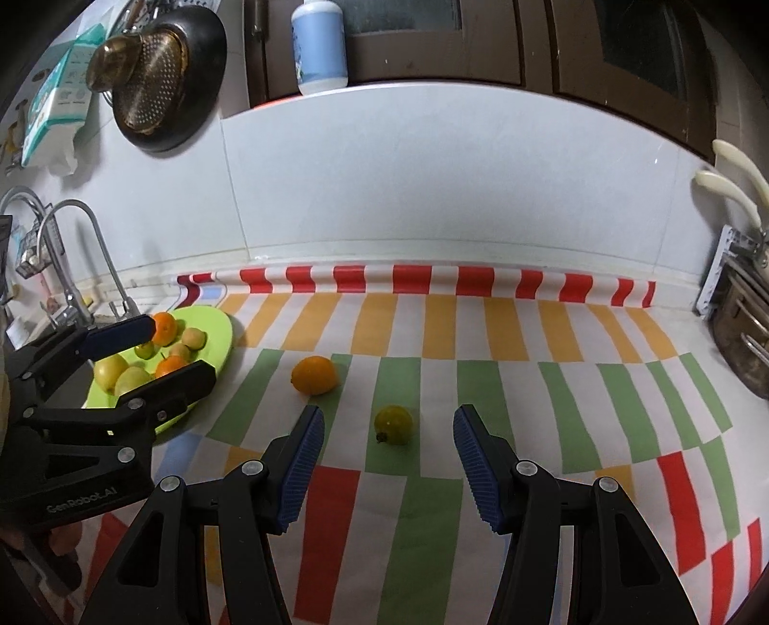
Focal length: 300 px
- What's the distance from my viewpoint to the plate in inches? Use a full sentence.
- The depth of the plate is 12.4 inches.
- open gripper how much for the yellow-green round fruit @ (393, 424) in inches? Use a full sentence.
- In reality, the yellow-green round fruit @ (393, 424) is 1.1 inches wide.
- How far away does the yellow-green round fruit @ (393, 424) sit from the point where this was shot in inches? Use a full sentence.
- Relative to the camera, the yellow-green round fruit @ (393, 424) sits at a depth of 7.6 inches.
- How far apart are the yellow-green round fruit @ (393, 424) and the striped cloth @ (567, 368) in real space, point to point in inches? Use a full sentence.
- The actual distance between the yellow-green round fruit @ (393, 424) and the striped cloth @ (567, 368) is close to 7.0 inches.
